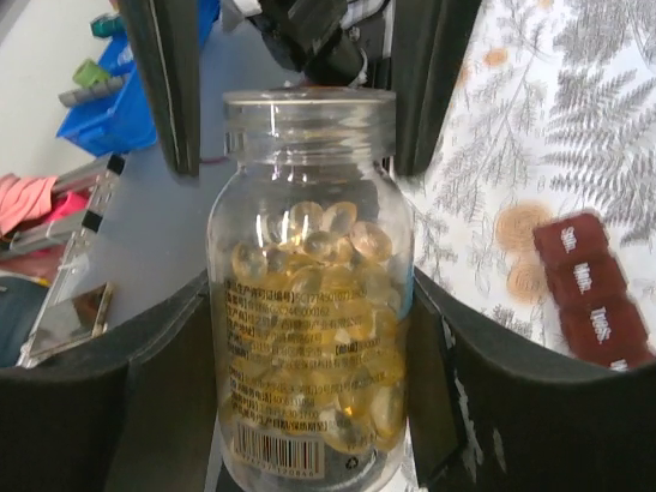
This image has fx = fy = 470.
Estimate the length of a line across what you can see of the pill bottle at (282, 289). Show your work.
Real span: about 4.6 cm
Endpoints: (211, 289), (410, 289)
Span in the image = 410 - 211 = 199 px
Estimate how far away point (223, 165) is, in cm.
60.6
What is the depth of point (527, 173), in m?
0.35
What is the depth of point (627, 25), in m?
0.36
